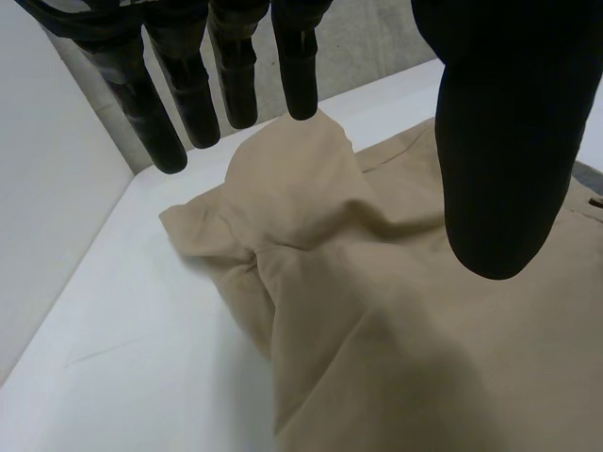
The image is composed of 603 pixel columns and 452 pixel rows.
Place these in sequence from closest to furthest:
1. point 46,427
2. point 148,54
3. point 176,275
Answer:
point 46,427
point 176,275
point 148,54

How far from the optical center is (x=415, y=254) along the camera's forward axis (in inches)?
11.55

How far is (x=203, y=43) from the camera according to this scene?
68.2 cm

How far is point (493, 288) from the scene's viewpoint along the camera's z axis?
0.244m

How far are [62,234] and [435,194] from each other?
47.3 centimetres

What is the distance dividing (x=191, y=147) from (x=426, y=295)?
2.116ft

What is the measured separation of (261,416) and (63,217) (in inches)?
17.05

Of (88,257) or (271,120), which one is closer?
(88,257)

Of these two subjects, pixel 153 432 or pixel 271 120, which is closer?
pixel 153 432

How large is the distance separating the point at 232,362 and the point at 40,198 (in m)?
0.384

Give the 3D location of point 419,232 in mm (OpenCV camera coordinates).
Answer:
(101, 3, 318)

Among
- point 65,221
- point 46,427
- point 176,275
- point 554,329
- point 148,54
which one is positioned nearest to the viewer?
point 554,329

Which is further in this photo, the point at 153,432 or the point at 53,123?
the point at 53,123

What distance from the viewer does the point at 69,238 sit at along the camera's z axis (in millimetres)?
505

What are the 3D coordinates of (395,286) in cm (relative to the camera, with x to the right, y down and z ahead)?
(6.6, 4.1, 26.3)

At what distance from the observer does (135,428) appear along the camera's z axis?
251 mm

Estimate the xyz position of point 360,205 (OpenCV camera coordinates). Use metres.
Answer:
(0.054, -0.022, 0.343)

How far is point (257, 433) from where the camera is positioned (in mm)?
223

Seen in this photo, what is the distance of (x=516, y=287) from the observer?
9.45 inches

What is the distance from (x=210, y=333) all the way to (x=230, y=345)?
0.085 feet

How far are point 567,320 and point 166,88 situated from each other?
0.725 metres

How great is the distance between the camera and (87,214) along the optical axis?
0.563 metres

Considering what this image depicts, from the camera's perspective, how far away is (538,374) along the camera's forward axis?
19.6 cm
